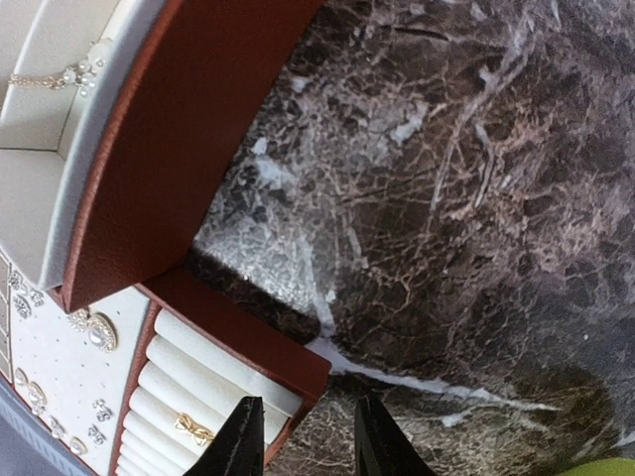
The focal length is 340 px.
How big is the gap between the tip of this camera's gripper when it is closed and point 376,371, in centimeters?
3.2

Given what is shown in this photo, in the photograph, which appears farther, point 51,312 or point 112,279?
point 51,312

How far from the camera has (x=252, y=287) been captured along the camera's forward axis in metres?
0.119

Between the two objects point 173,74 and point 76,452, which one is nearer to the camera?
point 173,74

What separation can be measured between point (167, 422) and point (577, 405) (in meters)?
0.168

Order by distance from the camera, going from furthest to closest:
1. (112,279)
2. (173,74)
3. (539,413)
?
1. (539,413)
2. (112,279)
3. (173,74)

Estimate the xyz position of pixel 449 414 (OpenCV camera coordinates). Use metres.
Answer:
(0.054, 0.067, 0.111)

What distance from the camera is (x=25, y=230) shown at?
0.073 meters

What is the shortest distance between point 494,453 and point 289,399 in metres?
0.095

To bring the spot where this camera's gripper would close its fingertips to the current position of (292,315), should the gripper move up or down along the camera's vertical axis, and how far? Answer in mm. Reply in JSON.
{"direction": "up", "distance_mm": 25}

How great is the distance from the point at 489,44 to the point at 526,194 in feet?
0.165

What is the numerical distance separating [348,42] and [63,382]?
0.193m

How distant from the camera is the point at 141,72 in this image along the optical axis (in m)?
0.052

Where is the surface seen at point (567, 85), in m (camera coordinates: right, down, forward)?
(0.086, -0.051, 0.082)

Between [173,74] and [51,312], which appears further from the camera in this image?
[51,312]

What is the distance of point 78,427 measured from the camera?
0.439ft

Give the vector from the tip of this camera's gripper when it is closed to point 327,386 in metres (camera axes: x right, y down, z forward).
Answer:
(0.007, 0.004, 0.026)

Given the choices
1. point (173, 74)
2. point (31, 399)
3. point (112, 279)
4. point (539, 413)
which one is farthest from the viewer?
point (31, 399)

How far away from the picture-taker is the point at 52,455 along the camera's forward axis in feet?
0.633

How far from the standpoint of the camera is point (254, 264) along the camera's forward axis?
0.117 metres

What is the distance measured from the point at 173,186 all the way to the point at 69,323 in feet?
0.283

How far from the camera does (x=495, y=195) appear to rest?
95 millimetres

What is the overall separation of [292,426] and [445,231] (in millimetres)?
81

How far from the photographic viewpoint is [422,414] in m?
0.113

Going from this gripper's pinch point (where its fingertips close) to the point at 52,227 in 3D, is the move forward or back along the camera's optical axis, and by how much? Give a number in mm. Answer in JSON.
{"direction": "back", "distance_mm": 36}

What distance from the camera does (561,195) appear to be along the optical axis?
0.089m

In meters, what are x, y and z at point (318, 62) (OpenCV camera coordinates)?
(0.003, -0.057, 0.100)
